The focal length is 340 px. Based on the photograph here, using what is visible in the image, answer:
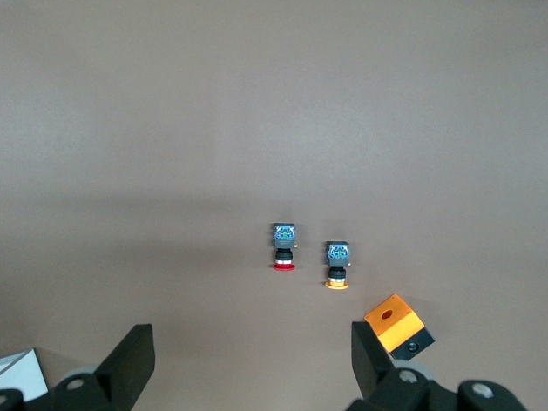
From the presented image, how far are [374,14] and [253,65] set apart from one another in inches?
8.17

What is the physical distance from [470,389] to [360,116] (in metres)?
0.505

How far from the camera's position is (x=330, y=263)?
1.832 feet

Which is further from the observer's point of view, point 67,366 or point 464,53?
point 67,366

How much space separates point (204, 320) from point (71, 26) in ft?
1.729

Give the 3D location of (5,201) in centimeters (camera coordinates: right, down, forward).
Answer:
(-44.8, -0.7, 55.8)

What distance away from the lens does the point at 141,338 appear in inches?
5.35

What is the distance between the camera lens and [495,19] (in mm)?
536

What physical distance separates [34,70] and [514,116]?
786 mm

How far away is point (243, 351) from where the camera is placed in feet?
1.973

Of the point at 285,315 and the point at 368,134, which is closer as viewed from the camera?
the point at 368,134

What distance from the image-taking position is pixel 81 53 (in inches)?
20.91

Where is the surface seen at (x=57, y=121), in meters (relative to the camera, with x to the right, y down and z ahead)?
(-0.352, -0.137, 0.544)

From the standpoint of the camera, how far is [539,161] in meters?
0.566

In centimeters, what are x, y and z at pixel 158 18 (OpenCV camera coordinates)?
(-18.1, -29.4, 52.6)

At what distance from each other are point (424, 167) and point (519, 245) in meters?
0.224

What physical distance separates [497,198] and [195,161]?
0.518 meters

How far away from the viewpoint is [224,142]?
553mm

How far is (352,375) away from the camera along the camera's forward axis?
2.007ft

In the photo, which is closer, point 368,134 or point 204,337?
point 368,134

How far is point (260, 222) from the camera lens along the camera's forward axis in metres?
0.572
